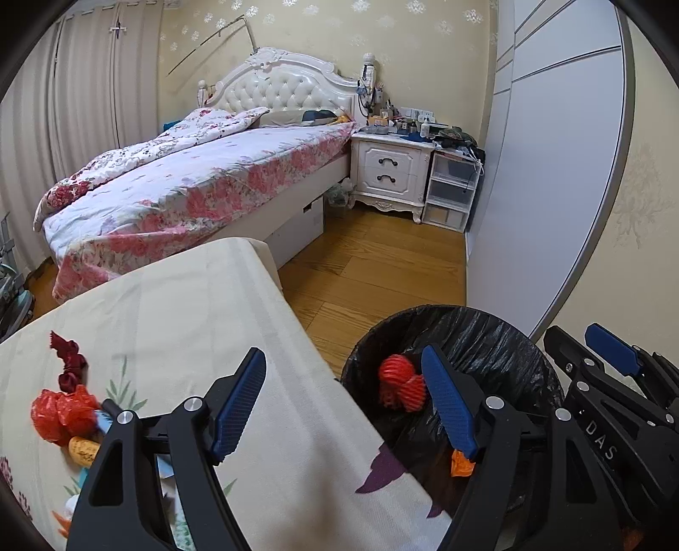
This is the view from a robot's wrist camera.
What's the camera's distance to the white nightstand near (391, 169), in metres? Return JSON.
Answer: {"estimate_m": 1.549}
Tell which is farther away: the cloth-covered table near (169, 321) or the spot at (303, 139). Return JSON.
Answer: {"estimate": "spot at (303, 139)"}
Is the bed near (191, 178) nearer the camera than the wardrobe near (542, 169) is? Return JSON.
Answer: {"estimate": false}
